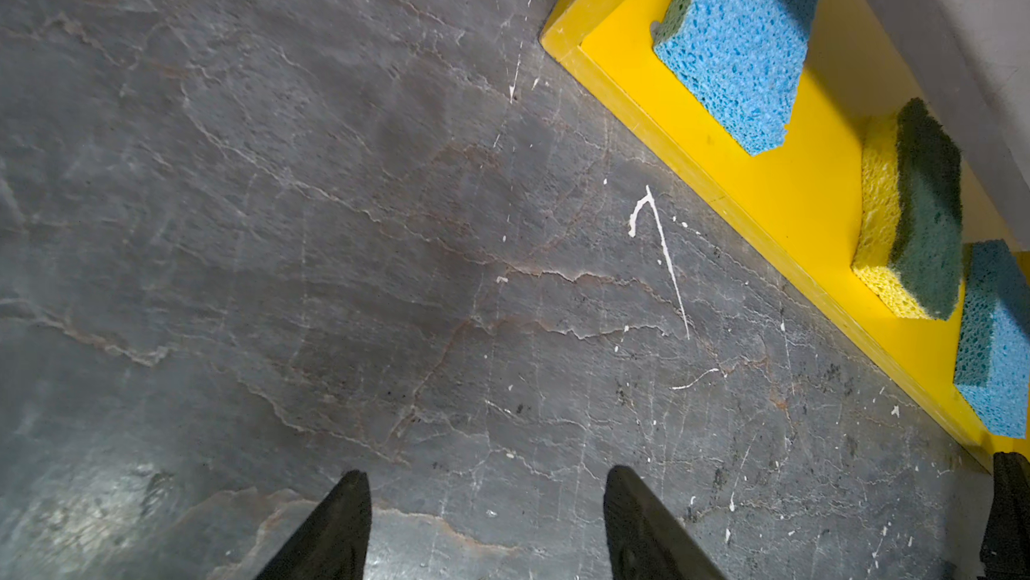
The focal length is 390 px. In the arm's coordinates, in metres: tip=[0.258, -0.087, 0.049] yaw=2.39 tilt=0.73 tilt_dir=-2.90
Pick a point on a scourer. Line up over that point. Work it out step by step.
Scourer: at (909, 211)
Going straight down, the gripper lands at: (431, 453)
Offset right in the image ≈ 0.264 m
Offset up in the image ≈ 0.096 m
Image right, in the arm's axes = (cos(yaw), sin(yaw)) = (cos(2.39), sin(2.39)) = (-0.731, 0.683)
Image up, in the arm's axes = (-sin(yaw), cos(yaw)) = (-0.683, -0.731)
Move = offset right · image right + offset up · image up = 0.264 · (-0.731, 0.683) + 0.096 · (-0.683, -0.731) = (-0.259, 0.110) m
New position = tip + move = (0.258, -0.087) + (-0.259, 0.110) = (-0.001, 0.023) m
Distance to move = √((-0.259)² + 0.110²) = 0.281 m
Lined up already (within 0.02 m)? 0.281 ≥ 0.02, so no
